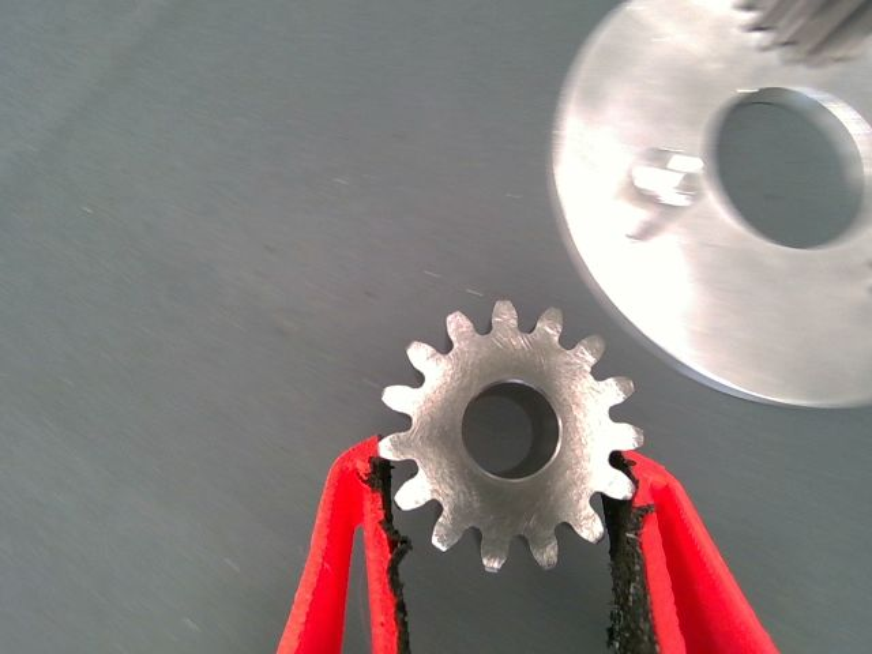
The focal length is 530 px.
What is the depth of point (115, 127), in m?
0.141
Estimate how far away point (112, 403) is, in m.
0.127
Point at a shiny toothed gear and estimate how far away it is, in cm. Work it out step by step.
Location: (504, 507)
Edges: (447, 352), (588, 540)
Apparent size = √((588 - 447)² + (540 - 352)²) = 235 px
True size ≈ 3.6 cm
Distance from the camera = focal length × true size / apparent size = 530 × 3.6 / 235 = 8.1 cm
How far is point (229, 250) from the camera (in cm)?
13.7
